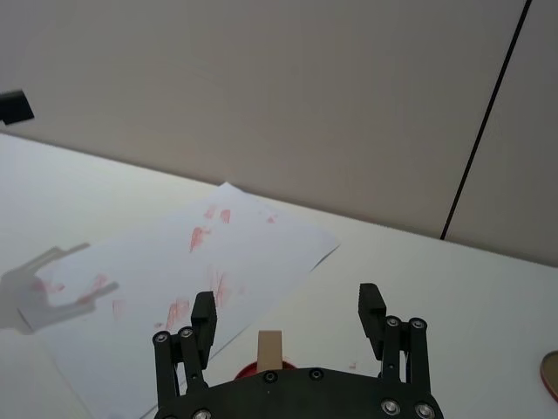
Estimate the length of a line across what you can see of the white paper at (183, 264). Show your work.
Real size ≈ 30.1 cm
Opposite edges: (60, 368), (259, 201)
Size in pixels = √((259 - 60)² + (368 - 201)²) = 260 px
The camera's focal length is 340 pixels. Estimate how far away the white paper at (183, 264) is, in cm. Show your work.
Distance = focal length · real size / size in pixels = 340 · 30.1 / 260 = 39.4 cm
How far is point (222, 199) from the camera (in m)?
0.503
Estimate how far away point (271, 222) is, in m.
0.461
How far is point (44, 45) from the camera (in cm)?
53.1
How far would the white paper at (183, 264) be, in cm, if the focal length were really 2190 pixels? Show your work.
Distance = focal length · real size / size in pixels = 2190 · 30.1 / 260 = 253.5 cm
